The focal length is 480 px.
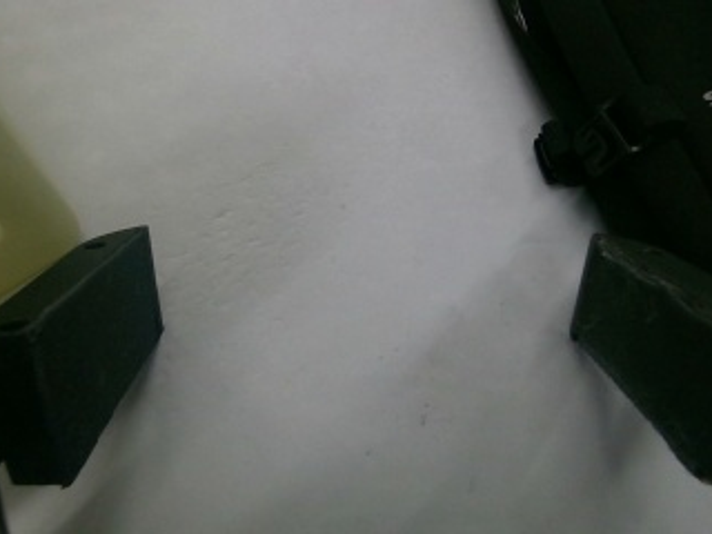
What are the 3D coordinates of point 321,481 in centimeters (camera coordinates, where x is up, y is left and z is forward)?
(-3.9, 0.6, 8.7)

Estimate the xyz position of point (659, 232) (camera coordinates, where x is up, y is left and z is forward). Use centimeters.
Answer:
(0.7, -6.0, 9.7)

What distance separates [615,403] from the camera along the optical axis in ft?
0.32

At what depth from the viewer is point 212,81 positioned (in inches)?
4.93

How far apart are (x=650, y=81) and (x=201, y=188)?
0.319 feet

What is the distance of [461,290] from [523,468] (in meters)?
0.04

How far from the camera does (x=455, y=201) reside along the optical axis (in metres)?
0.12

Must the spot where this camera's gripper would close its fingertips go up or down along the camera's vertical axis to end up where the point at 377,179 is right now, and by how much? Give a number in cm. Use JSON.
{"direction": "up", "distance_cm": 2.3}

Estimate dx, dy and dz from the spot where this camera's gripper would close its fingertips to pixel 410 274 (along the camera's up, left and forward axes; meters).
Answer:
(0.000, -0.007, -0.006)

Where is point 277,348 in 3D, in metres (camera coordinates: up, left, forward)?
(-0.016, 0.016, 0.097)

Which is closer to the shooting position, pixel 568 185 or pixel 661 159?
pixel 661 159

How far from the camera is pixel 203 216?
0.355 ft

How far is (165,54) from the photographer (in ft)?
0.42

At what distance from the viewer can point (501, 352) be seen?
0.328ft

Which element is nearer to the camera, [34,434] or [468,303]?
[34,434]

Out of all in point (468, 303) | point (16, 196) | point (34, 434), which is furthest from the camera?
point (468, 303)

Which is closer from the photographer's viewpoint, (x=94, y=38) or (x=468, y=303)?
(x=468, y=303)

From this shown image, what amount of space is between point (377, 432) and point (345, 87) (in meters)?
0.09

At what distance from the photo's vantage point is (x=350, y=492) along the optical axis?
0.09m

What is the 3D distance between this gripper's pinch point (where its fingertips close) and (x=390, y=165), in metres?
0.03

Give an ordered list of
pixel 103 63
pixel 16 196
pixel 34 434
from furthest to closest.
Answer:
pixel 103 63, pixel 16 196, pixel 34 434

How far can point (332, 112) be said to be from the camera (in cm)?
12.4

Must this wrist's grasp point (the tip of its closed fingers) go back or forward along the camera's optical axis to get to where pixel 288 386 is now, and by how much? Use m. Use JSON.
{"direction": "back", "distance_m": 0.018}

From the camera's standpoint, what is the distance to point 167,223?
10.7 cm

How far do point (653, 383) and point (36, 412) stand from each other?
0.283 feet

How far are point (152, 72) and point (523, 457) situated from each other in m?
0.13

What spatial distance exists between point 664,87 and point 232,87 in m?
0.10
